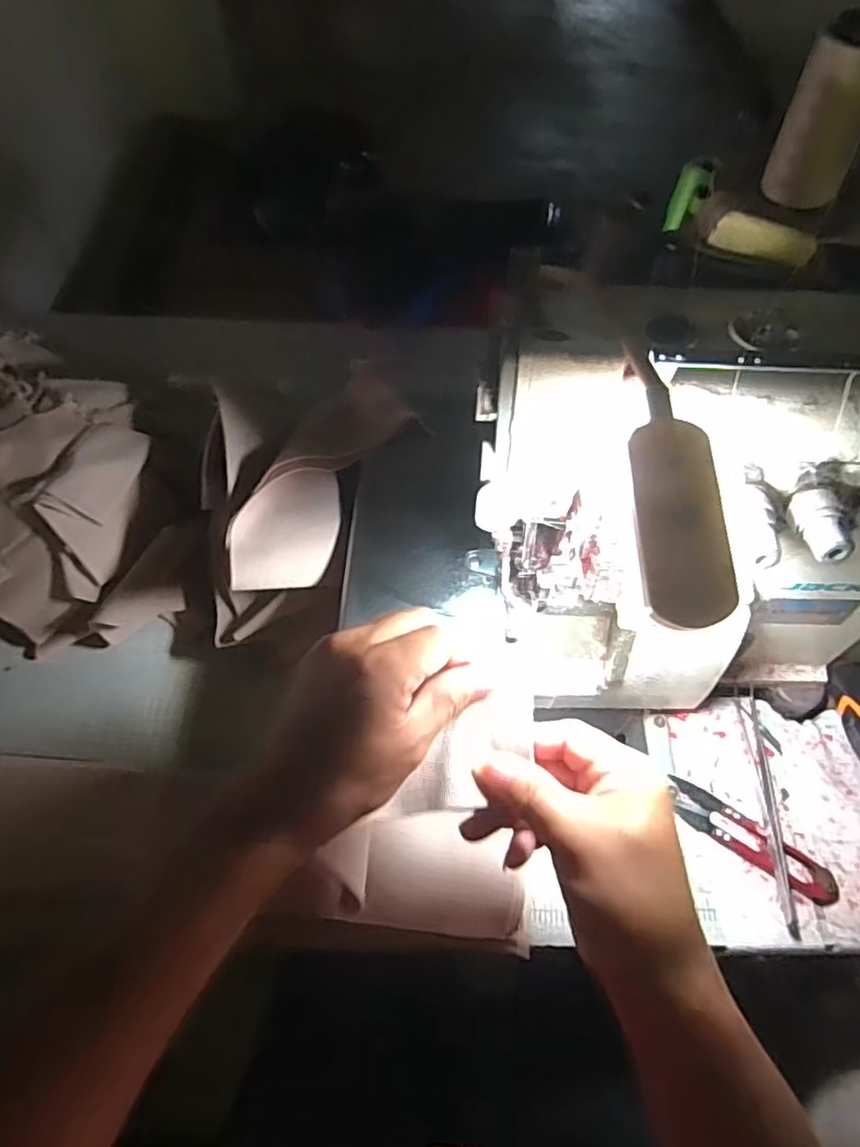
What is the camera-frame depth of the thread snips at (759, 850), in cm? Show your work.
Edges: (672, 792), (839, 898)
True size parallel to the image plane ≈ 11.9 cm
Size in pixels = √((839 - 672)² + (898 - 792)²) = 198 px
Focal length ≈ 630 px
Distance = focal length · true size / size in pixels = 630 · 11.9 / 198 = 37.9 cm
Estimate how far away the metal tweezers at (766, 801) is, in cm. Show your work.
Edges: (745, 696), (798, 940)
True size parallel to the image plane ≈ 15.5 cm
Size in pixels = √((798 - 745)² + (940 - 696)²) = 250 px
Distance = focal length · true size / size in pixels = 630 · 15.5 / 250 = 39.1 cm
